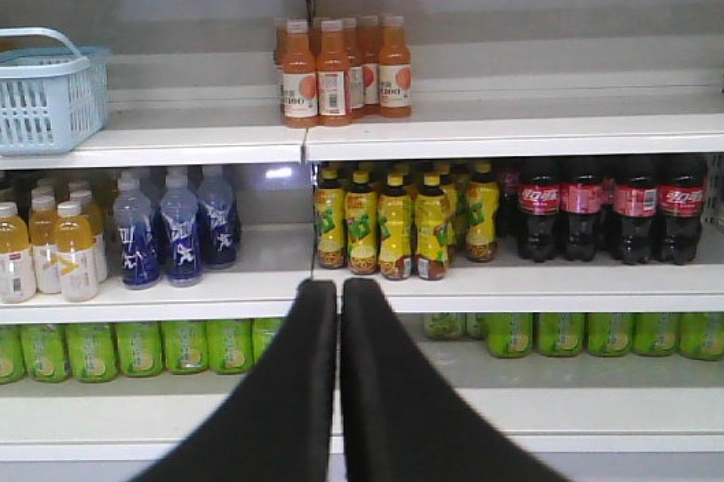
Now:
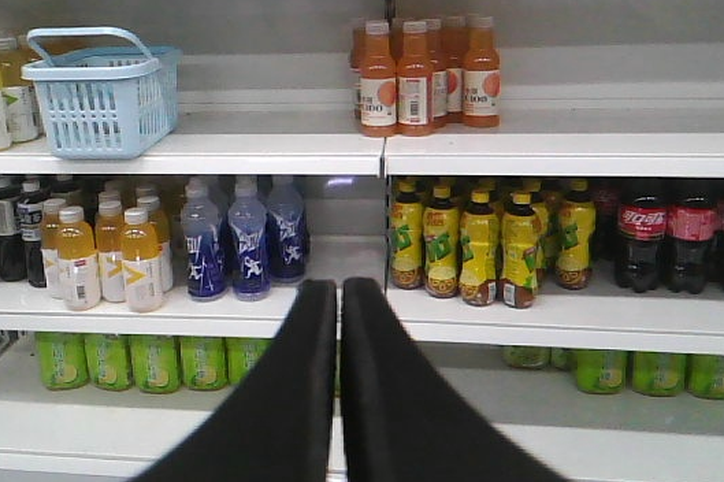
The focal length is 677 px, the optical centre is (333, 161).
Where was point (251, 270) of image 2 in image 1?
[183, 257]
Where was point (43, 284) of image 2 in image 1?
out of view
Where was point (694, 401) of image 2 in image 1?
[592, 360]
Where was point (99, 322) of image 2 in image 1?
[35, 313]
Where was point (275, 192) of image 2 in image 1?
[206, 183]
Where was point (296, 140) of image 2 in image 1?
[223, 132]
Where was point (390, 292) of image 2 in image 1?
[317, 272]
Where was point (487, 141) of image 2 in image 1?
[401, 129]
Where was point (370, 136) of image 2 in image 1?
[293, 127]
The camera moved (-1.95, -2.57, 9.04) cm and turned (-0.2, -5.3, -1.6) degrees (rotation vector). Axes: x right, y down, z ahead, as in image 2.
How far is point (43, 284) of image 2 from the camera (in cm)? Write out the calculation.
Same point in image 1: out of view, so can't triangulate
Estimated depth ≈ 131.9 cm
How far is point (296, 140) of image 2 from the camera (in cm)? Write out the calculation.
Same point in image 1: (223, 132)
Lens distortion: small
With the camera's turn undone = (223, 132) rotated by (0.2, 5.3, 1.6) degrees = (287, 128)
Disparity in y = 128 - 140 = -12 px
Pixels from centre = 128 - 161 = -33 px
Depth = (focal length * move down - pixels from centre * move ahead) / disparity = (677 * (-2.57) - (-33) * 9.04) / (-12) = (-1739.89 - (-298.32)) / (-12) = -1441.57 / (-12) = 120.1 cm
